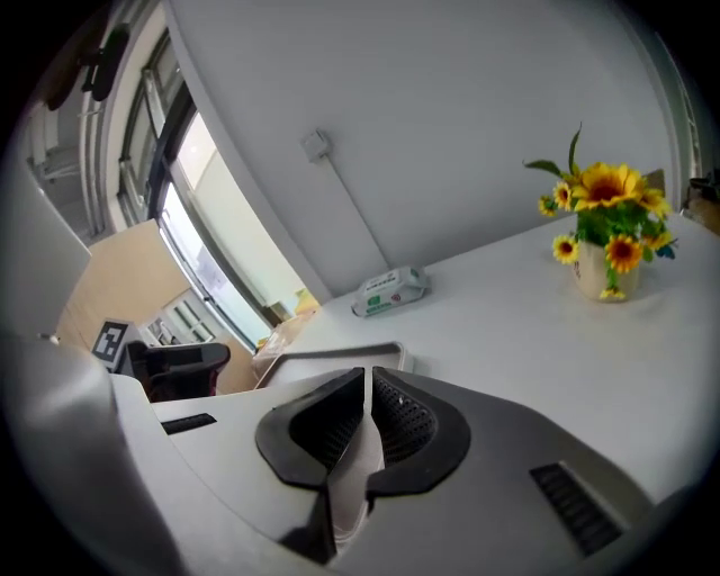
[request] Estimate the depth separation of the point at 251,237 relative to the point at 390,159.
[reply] 25.8 inches.
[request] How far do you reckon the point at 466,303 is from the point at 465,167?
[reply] 16.8 inches.
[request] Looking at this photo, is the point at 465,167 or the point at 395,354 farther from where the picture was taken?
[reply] The point at 465,167.
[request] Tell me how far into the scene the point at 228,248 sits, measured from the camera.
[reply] 47.7 inches.
